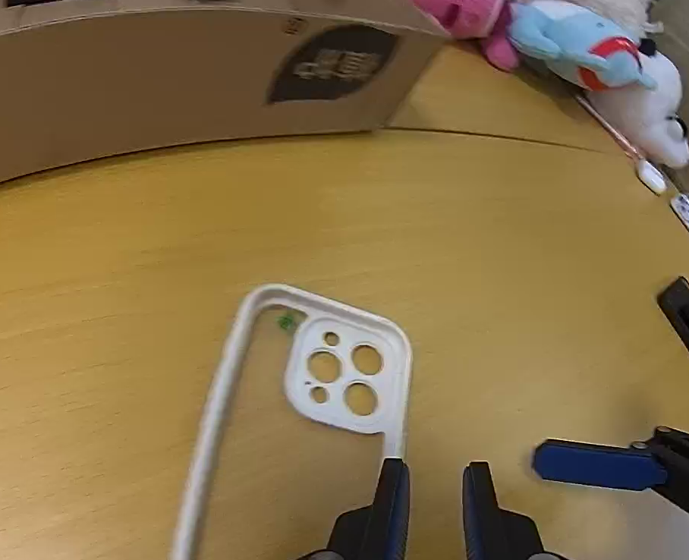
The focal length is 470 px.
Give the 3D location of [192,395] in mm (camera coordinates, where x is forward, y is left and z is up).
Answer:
(169, 60, -42)

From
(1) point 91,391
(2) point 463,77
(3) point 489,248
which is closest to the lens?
(1) point 91,391

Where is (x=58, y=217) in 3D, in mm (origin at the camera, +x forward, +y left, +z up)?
(192, 138, 34)

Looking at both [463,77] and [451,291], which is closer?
[451,291]

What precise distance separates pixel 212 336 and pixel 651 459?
0.620 feet

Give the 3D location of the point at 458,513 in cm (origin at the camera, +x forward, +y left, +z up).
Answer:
(17.4, -4.6, -9.8)

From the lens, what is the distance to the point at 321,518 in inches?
6.17

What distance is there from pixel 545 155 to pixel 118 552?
1.460ft

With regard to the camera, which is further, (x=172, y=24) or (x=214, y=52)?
(x=214, y=52)

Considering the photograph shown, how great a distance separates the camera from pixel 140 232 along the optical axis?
8.02 inches

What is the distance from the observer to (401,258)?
0.823ft

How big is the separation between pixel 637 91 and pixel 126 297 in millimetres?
600

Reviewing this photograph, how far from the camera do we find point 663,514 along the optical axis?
0.680ft

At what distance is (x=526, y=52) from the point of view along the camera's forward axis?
0.481 m

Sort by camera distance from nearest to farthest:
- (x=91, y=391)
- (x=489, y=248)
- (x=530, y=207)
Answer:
(x=91, y=391) < (x=489, y=248) < (x=530, y=207)

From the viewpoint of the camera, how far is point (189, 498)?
14.6 cm

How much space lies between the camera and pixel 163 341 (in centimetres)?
17.8

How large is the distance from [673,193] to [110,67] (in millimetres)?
678

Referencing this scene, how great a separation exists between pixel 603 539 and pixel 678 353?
0.205 m

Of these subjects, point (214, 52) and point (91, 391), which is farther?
point (214, 52)

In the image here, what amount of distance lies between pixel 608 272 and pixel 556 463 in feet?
0.706

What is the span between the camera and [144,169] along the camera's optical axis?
226 mm

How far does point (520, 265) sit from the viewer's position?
0.287 metres
